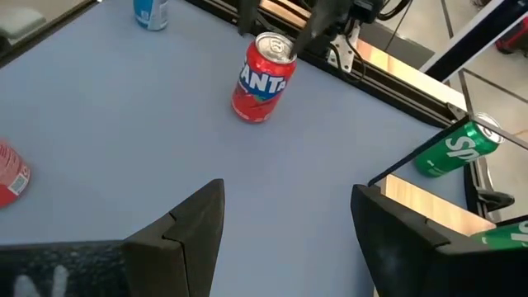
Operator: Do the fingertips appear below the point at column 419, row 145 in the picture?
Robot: yep
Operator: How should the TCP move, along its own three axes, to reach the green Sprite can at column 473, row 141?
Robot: 11.4 in to the right, then 2.7 in down, then 10.8 in forward
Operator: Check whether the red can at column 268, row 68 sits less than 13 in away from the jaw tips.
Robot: yep
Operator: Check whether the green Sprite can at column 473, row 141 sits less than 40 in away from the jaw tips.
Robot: yep
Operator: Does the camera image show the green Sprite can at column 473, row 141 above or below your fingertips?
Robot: above
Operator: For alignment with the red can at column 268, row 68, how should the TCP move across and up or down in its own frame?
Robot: 0.4 in to the left, then 1.3 in up
